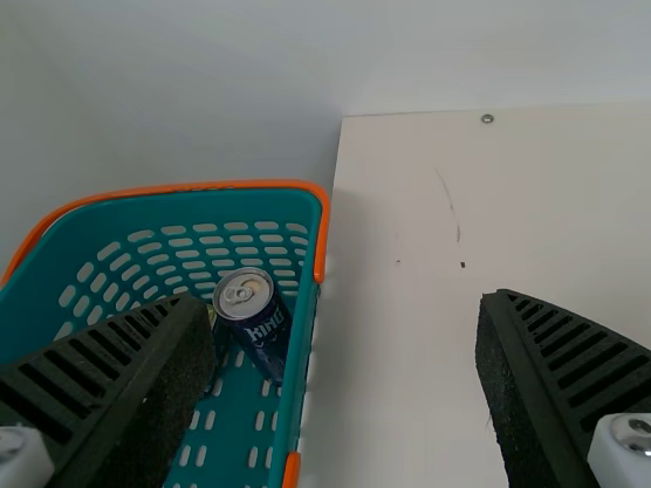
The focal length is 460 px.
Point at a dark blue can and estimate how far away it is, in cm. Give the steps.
Pixel: (264, 334)
Opposite edges: (238, 341), (284, 304)
Apparent span = √((284 - 238)² + (341 - 304)²) = 59 px
Physical span ≈ 5.2 cm
Distance = focal length · physical span / apparent span = 460 · 5.2 / 59 = 40.5 cm
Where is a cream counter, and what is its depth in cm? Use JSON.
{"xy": [399, 377], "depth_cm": 35.5}
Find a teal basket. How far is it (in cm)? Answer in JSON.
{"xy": [307, 329], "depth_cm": 34.7}
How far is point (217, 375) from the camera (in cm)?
52.9
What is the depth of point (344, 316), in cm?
39.2
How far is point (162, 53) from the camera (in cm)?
50.2
